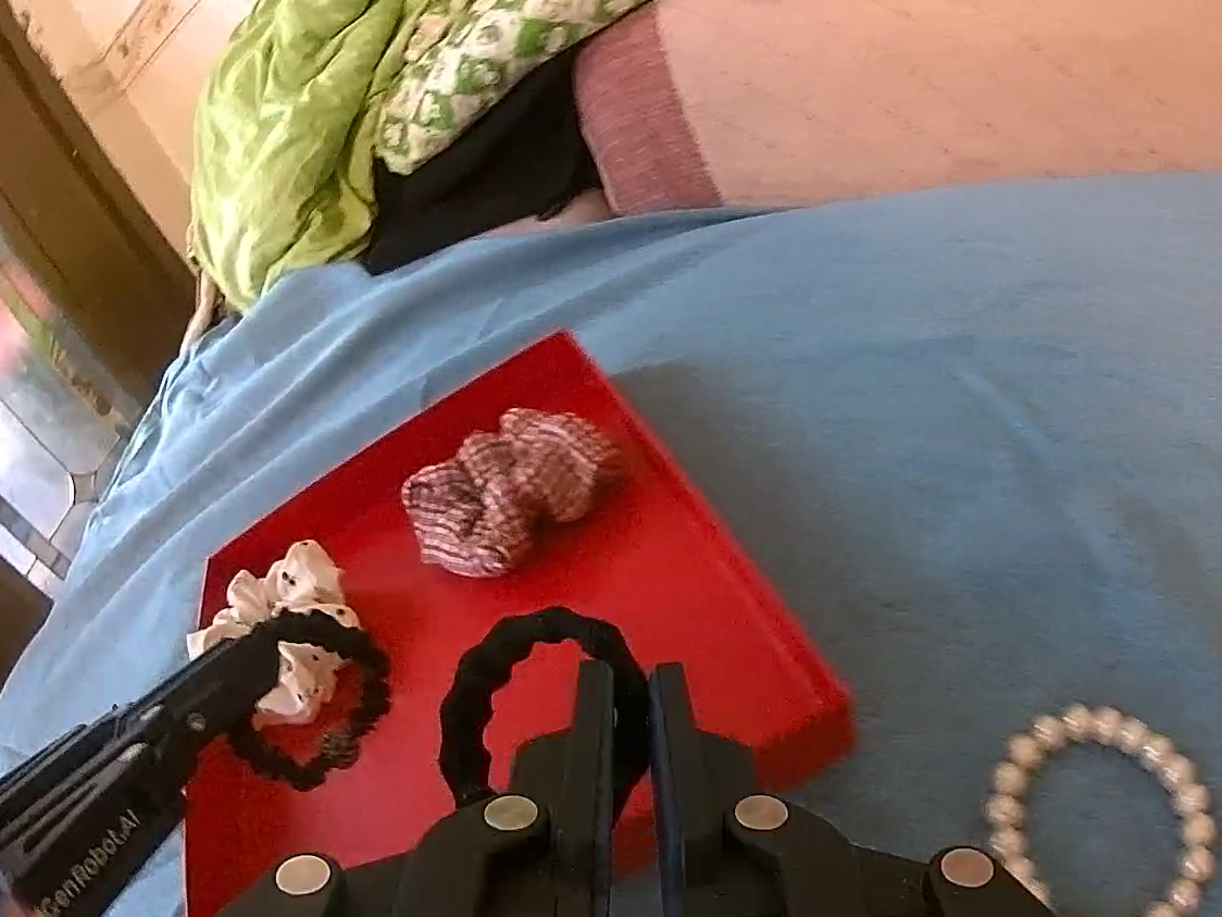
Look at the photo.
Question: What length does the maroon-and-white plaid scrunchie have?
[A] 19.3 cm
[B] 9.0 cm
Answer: B

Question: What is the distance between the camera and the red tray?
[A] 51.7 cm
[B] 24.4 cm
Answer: B

